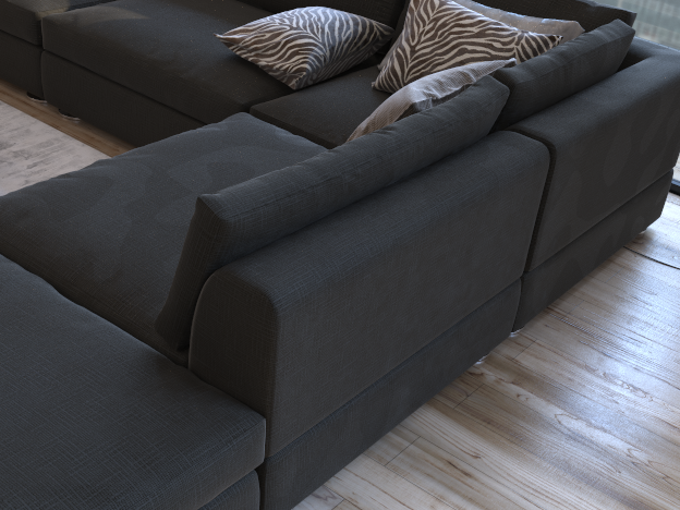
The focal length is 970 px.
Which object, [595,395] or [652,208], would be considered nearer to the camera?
[595,395]

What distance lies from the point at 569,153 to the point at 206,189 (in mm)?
877

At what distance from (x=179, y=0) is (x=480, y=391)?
6.45ft

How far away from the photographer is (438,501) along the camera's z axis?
6.68ft

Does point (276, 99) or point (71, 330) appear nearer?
point (71, 330)

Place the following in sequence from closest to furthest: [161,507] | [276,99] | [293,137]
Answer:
[161,507] → [293,137] → [276,99]

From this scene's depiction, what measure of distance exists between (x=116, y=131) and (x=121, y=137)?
28 millimetres

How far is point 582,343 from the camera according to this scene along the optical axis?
261 centimetres

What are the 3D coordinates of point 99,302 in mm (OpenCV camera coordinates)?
(-488, 98, 1984)

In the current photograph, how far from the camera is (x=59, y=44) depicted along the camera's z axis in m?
3.35

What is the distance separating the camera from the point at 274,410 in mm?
1725

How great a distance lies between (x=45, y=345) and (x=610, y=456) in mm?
1286

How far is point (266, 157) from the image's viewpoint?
2532mm

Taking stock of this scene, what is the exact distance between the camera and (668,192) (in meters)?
3.18

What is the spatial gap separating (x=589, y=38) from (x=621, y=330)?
80 centimetres

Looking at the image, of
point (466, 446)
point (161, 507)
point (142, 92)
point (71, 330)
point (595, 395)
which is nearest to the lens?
point (161, 507)

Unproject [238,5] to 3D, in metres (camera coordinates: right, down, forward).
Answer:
(-0.37, -0.90, 3.62)

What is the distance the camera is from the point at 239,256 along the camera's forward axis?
1721 mm

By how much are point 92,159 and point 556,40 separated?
1.54 metres

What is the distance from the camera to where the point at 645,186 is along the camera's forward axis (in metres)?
2.95

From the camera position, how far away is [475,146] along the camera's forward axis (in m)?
2.22

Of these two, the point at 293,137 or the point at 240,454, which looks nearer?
the point at 240,454

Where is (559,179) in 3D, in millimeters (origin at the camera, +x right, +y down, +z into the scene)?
(535, -184, 2357)
